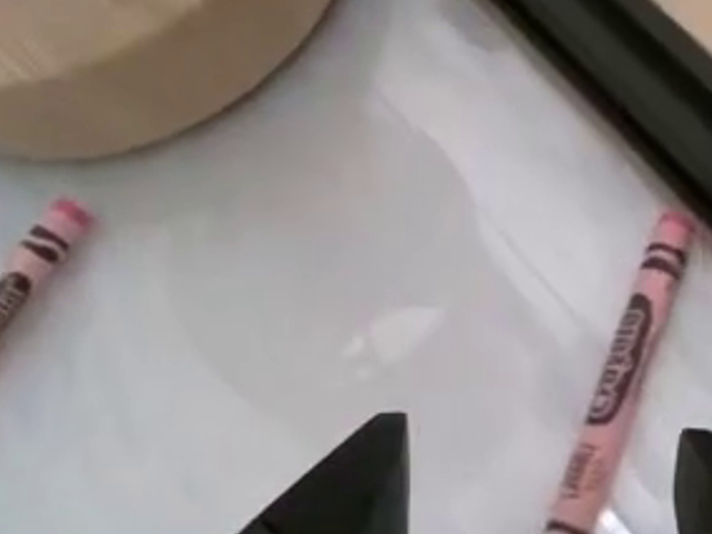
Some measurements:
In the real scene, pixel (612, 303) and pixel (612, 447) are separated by 33 millimeters, point to point.
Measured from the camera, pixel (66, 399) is 200 millimeters away.
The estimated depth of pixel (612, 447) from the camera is 158 millimeters.
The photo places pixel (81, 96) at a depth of 205 millimeters.
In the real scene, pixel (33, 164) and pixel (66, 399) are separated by 70 millimeters, point to point.
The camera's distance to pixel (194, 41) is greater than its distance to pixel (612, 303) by 27 millimeters.
